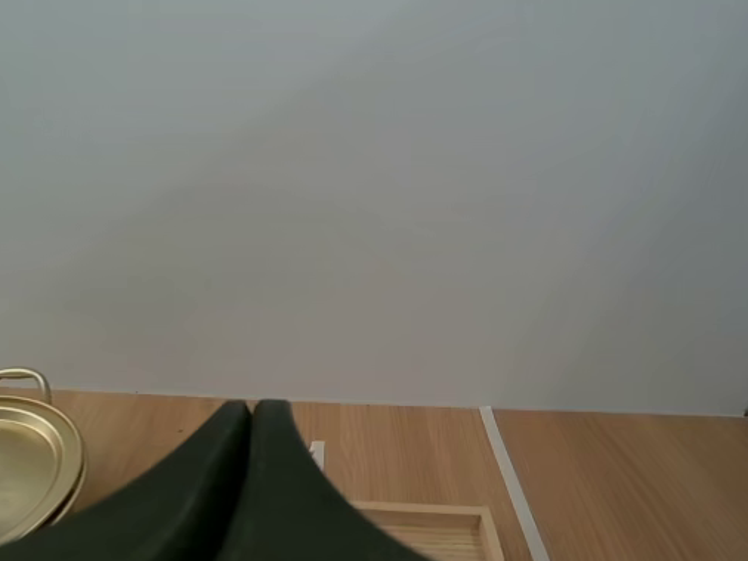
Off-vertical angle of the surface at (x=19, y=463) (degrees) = 79
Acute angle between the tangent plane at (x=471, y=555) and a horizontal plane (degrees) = 2
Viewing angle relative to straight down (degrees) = 66
